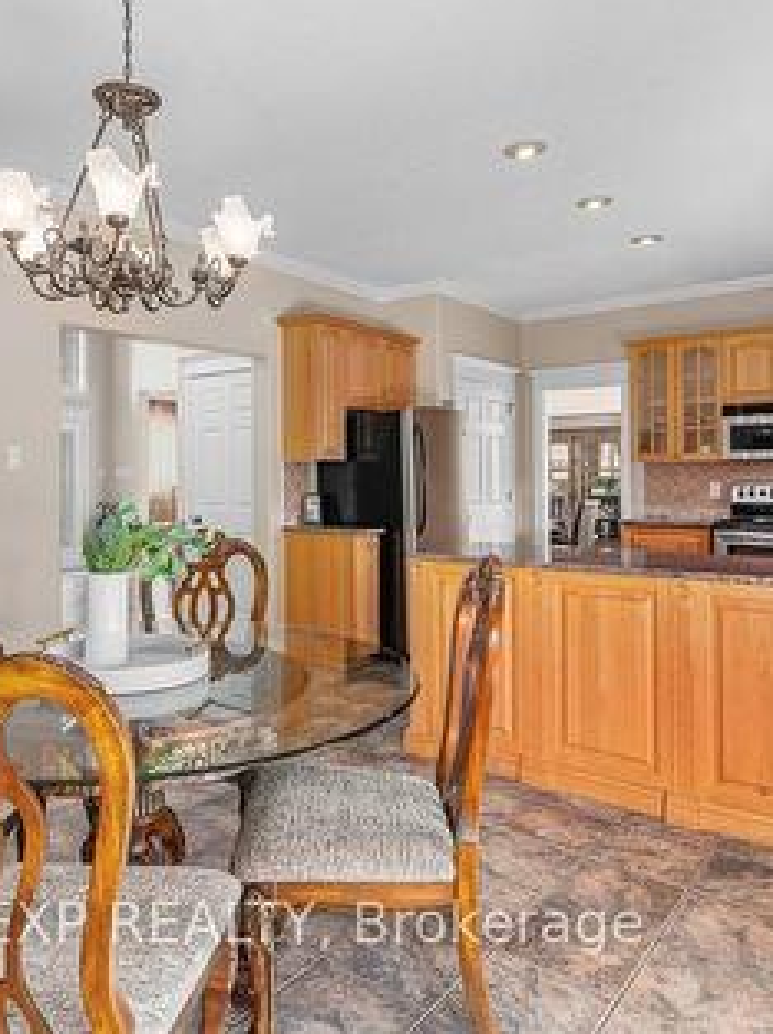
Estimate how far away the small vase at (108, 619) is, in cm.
205.5
